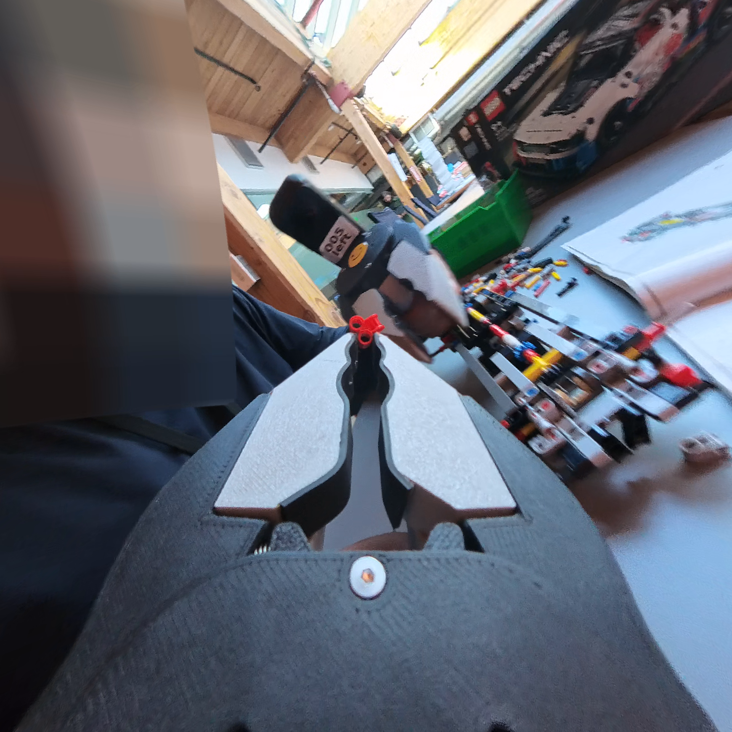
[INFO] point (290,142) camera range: 5.00 m
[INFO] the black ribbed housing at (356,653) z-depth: 0.04 m
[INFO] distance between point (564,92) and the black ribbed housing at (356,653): 0.84 m
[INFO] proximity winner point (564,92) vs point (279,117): point (564,92)
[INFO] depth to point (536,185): 0.69 m
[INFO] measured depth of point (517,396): 0.19 m
